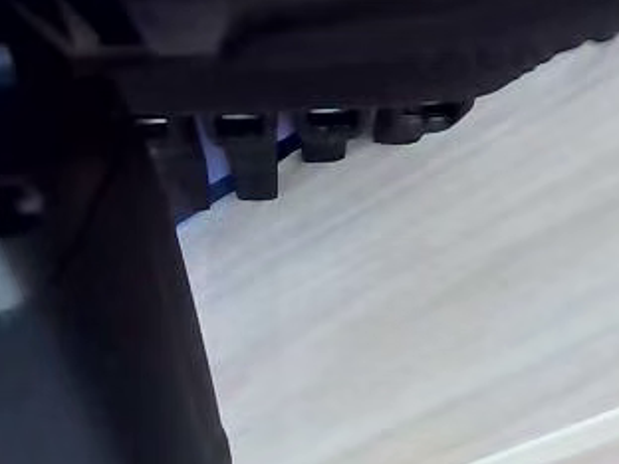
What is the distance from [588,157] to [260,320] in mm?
102

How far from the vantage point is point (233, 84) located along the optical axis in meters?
0.065

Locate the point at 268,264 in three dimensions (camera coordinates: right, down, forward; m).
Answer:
(-0.013, 0.011, 0.197)

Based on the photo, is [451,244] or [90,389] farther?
[451,244]

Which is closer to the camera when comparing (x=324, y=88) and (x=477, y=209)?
(x=324, y=88)

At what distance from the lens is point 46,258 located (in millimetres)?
48

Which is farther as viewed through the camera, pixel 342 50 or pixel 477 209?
pixel 477 209

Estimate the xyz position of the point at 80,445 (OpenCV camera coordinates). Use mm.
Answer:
(-21, 19, 52)

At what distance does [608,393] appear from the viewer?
0.132 meters

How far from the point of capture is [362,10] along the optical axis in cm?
5.6

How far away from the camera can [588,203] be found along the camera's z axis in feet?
0.521

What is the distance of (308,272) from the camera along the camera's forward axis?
18.7 cm

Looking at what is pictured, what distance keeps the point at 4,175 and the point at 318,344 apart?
0.429 feet

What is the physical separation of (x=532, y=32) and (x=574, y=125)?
0.124m

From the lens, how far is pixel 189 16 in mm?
54

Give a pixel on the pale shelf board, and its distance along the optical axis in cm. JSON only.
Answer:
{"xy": [570, 290], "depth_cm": 14.8}

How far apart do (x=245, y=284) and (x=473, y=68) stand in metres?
0.139

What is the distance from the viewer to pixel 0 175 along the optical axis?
1.92 inches
